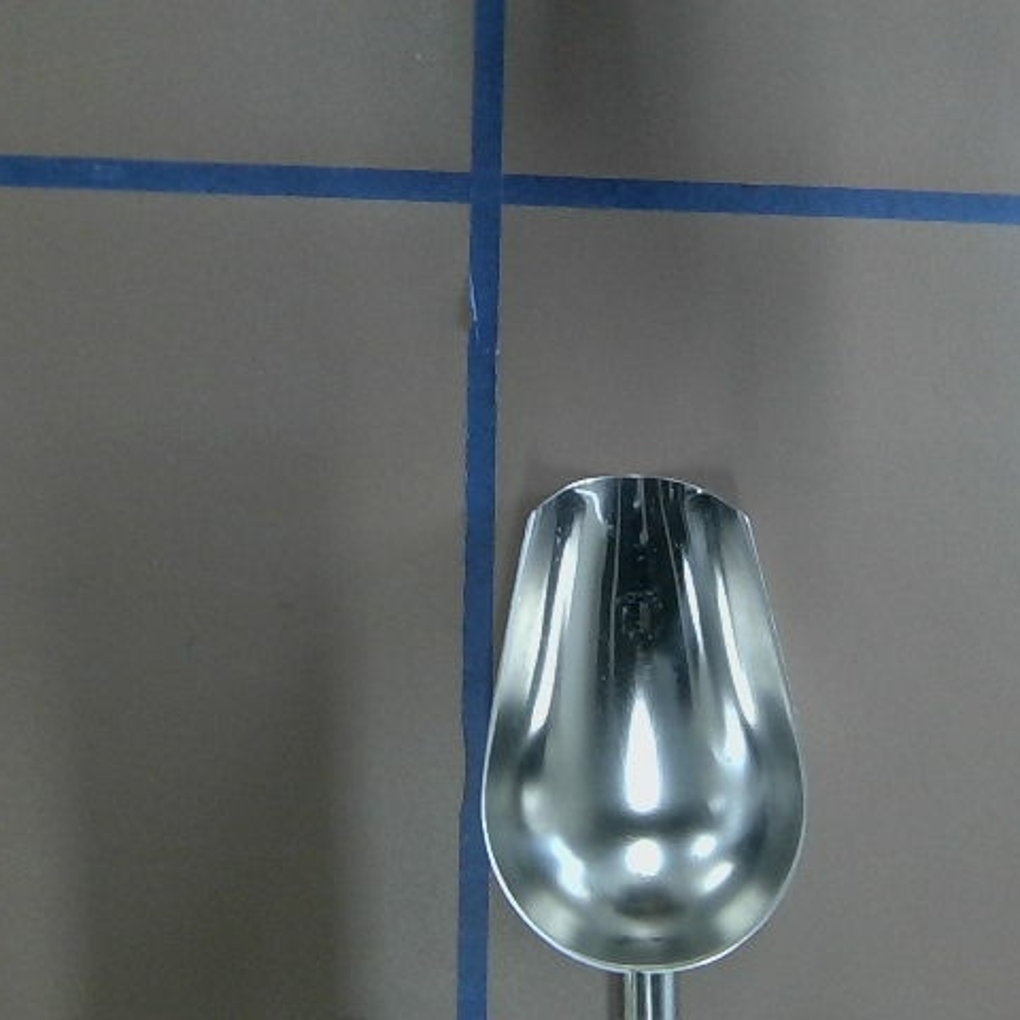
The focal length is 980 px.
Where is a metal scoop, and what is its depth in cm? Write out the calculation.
Position in the image: (644, 721)
Endpoints: (487, 748), (797, 748)
Size in the image = 797 - 487 = 310 px
Real size: about 10.1 cm
Depth = focal length * real size / size in the image = 980 * 10.1 / 310 = 31.9 cm
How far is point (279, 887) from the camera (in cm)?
32.7
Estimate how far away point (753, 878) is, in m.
0.32
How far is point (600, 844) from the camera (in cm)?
31.2
